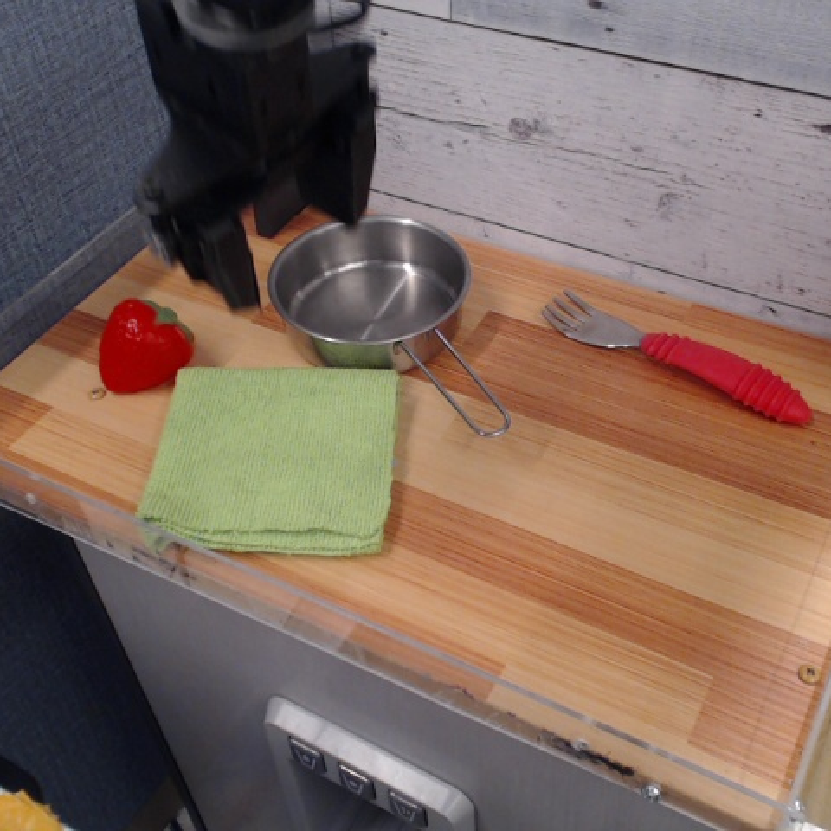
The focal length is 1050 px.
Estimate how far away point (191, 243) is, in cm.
34.1
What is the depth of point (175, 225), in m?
0.334
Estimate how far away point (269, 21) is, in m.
0.293
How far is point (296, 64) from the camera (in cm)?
32.2
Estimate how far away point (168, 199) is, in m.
0.323
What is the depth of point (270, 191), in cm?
36.1
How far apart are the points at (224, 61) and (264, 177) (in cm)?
6.0
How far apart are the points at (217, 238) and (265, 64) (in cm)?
5.7
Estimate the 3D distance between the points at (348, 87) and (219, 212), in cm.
6.7
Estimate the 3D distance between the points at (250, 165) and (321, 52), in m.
0.056
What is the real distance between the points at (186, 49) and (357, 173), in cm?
8.5
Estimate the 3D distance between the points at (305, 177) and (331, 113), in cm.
3.9
